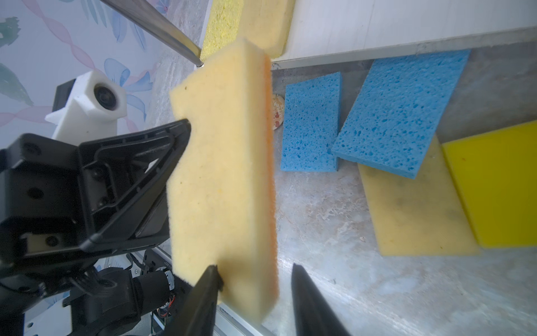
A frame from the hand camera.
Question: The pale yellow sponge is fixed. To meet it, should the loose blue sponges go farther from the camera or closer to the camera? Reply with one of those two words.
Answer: closer

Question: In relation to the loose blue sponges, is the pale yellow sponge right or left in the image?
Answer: left

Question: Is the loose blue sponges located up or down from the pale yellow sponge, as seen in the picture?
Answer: up

